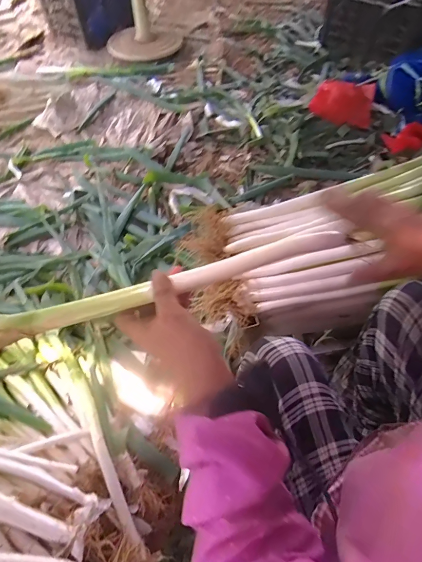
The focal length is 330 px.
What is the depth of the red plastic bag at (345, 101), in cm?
144.7
